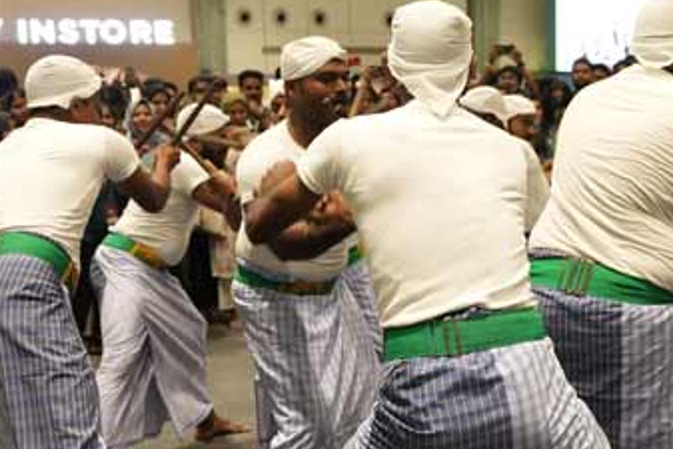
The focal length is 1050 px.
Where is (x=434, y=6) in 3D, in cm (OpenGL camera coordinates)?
(22, 49, -236)

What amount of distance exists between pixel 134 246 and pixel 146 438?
0.81 meters

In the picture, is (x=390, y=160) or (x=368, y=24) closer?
(x=390, y=160)

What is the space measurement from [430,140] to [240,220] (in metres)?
1.60

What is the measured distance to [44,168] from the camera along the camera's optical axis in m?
3.15

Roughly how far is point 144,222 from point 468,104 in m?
1.46

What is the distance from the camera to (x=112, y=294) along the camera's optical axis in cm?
463

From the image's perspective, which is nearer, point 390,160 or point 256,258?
point 390,160

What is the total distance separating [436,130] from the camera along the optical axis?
220cm

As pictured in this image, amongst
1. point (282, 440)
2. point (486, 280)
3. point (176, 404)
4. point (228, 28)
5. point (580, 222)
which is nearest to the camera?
point (486, 280)

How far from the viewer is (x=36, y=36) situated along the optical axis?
13.9 metres

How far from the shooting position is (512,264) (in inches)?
82.8

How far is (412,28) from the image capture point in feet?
7.63

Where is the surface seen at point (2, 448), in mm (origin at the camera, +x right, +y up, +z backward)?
(-893, -612, -3067)

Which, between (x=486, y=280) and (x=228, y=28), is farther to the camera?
(x=228, y=28)

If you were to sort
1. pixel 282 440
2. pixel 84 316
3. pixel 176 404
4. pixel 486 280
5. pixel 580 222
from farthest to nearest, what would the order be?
pixel 84 316, pixel 176 404, pixel 282 440, pixel 580 222, pixel 486 280

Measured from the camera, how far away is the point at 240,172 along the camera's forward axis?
364cm

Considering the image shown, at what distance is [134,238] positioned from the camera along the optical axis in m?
4.62

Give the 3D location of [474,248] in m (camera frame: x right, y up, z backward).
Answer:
(0.28, -0.05, -2.08)

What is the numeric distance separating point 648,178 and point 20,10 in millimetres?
12905

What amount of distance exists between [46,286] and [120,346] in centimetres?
159

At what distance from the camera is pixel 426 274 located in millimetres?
2086

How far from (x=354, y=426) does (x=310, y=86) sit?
44.2 inches
